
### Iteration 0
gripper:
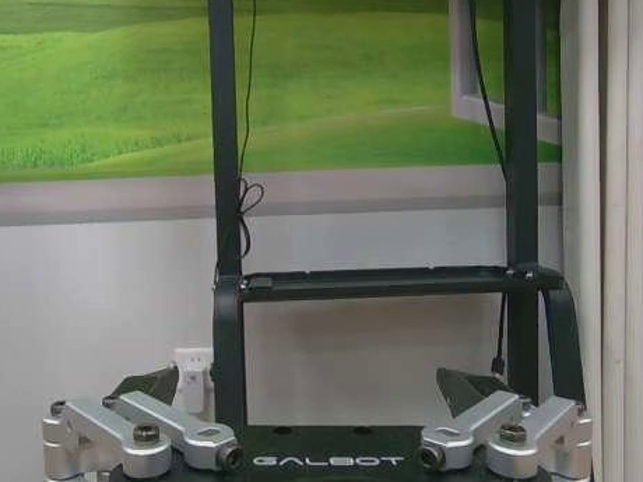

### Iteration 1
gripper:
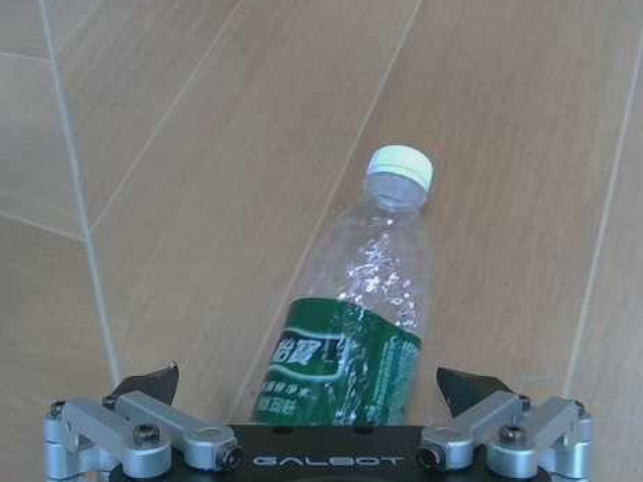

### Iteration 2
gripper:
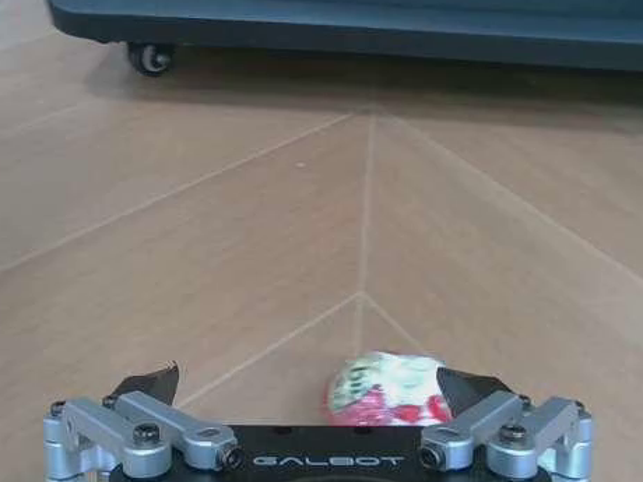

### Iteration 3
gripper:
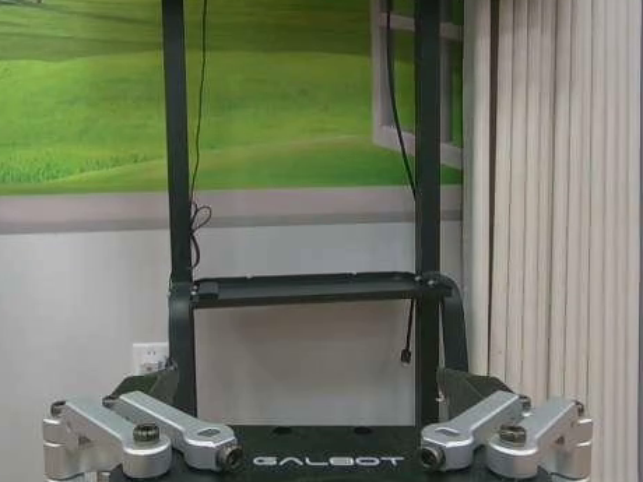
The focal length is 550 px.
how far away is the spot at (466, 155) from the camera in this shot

Approximately 122.6 cm.

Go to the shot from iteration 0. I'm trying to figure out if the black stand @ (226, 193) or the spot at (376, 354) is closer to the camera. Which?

The black stand @ (226, 193) is closer.

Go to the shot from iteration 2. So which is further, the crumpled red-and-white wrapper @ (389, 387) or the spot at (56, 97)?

The spot at (56, 97) is further.

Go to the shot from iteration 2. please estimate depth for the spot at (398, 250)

34.7 cm.

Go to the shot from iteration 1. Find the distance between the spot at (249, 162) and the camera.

It's roughly 34.7 cm from the lens.

